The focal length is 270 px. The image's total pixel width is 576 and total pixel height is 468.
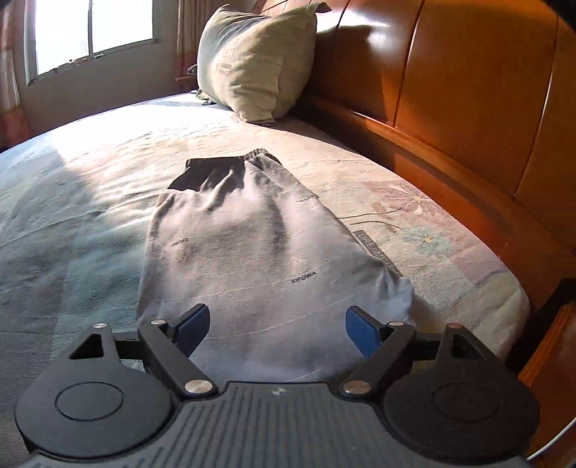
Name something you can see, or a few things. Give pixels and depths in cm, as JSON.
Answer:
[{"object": "folded grey shorts", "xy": [252, 248], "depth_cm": 23.5}, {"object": "wooden headboard", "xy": [450, 108], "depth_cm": 29.6}]

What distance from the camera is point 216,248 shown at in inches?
9.29

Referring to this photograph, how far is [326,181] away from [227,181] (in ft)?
0.467

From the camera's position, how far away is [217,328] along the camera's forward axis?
0.181m

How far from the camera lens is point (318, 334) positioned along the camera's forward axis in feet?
0.573

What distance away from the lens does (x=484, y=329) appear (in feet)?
0.601

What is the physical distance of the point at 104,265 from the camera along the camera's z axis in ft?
0.797

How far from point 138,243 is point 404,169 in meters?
0.426

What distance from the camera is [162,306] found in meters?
0.192

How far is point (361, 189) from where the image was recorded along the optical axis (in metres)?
0.361

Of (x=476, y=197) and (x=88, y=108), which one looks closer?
(x=476, y=197)

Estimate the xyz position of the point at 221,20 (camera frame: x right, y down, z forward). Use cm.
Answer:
(-20.6, -80.7, 68.1)

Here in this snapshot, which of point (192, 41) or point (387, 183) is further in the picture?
point (192, 41)

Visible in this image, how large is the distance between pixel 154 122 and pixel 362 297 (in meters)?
0.806

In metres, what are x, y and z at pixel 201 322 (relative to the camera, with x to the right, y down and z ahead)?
(-0.038, 0.036, 0.124)

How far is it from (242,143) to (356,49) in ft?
1.091

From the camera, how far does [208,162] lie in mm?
341

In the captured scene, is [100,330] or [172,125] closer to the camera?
[100,330]
